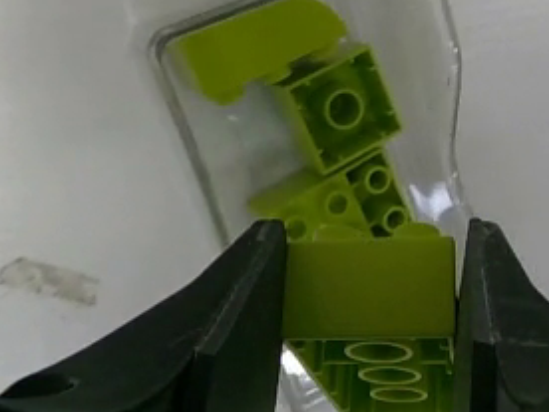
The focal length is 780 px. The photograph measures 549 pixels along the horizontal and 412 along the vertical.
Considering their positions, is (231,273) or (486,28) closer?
(231,273)

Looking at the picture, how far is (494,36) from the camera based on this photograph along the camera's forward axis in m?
0.284

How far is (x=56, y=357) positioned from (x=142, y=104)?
87 mm

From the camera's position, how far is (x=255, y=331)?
0.110 meters

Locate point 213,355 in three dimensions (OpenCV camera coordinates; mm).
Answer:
(-6, 16, 88)

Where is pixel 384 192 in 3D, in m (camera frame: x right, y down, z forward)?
(0.038, -0.005, 0.263)

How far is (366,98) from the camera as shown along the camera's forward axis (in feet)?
0.829

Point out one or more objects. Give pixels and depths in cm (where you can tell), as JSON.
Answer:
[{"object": "clear tray", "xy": [178, 84]}, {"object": "held lime brick", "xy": [372, 281], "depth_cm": 14.0}]

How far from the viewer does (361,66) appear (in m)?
0.248

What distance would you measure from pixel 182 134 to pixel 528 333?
0.608 feet

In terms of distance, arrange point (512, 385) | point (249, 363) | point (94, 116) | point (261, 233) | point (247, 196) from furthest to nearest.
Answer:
point (247, 196) → point (94, 116) → point (261, 233) → point (249, 363) → point (512, 385)

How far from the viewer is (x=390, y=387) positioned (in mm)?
165

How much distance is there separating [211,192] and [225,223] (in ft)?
0.042

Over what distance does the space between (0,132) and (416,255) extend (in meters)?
0.154

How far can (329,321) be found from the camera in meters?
0.141

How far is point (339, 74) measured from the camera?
9.74 inches

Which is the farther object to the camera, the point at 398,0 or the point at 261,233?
the point at 398,0

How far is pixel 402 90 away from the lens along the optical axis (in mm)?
279
